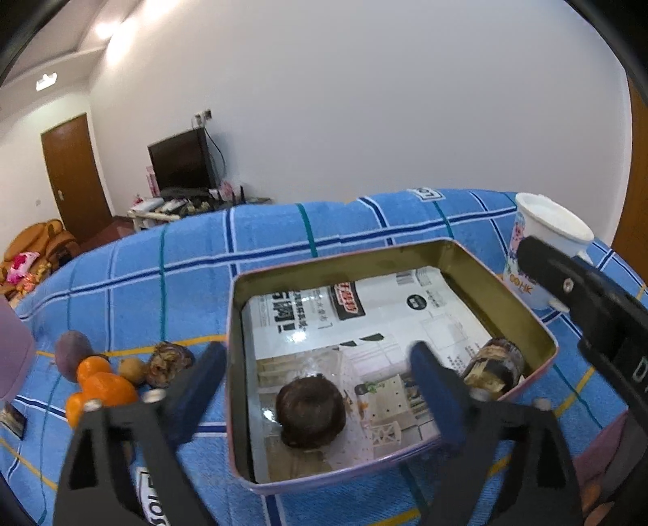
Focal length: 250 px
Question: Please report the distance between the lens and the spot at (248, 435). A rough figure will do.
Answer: ~12 cm.

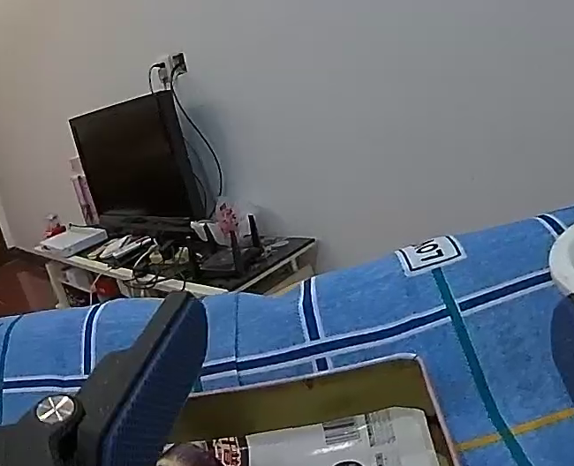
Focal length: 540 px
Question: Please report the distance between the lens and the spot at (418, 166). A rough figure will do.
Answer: ~134 cm.

